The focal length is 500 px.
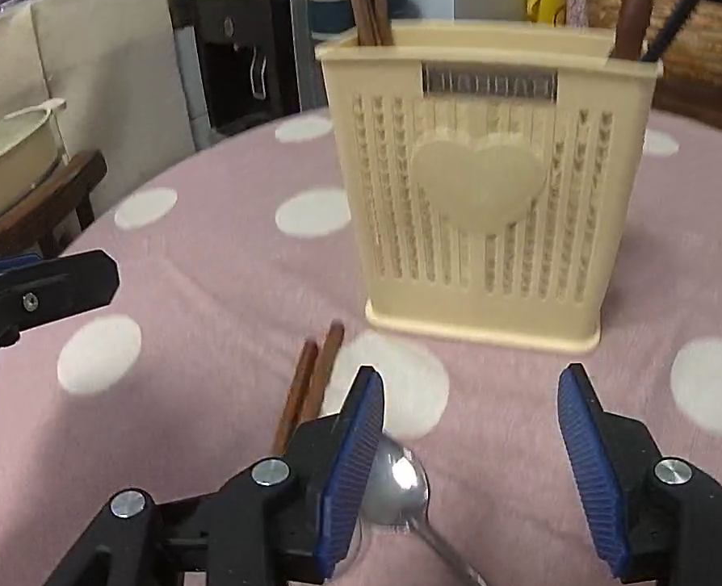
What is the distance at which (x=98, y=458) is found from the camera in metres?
0.233

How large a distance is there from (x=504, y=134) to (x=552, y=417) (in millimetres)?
132

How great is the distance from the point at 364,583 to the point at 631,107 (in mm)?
211

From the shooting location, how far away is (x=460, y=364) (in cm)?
25.4

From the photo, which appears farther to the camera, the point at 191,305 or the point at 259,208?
the point at 259,208

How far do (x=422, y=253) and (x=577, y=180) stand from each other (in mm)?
84

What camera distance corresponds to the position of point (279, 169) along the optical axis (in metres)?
0.469

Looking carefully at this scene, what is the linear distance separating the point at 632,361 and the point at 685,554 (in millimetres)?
206

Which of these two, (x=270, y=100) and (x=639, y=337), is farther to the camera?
(x=270, y=100)

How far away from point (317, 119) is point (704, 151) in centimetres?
44.1

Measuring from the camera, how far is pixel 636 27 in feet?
0.566

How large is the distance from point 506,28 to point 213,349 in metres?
0.240

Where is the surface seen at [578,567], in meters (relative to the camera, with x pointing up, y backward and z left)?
(-0.110, -0.160, -0.078)

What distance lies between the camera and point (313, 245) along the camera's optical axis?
0.359 metres

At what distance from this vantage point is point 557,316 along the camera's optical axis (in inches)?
9.32

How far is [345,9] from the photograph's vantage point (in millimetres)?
701

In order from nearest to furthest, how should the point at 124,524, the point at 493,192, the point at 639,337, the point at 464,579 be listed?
the point at 124,524
the point at 464,579
the point at 493,192
the point at 639,337

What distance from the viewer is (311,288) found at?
1.052 ft

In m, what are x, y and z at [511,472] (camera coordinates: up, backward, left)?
(-0.080, -0.200, -0.062)

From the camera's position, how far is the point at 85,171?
1.745ft

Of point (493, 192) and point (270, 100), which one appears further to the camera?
point (270, 100)

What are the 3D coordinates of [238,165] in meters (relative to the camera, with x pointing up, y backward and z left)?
(0.127, -0.489, 0.129)

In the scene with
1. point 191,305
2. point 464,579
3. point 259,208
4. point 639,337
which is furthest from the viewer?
point 259,208
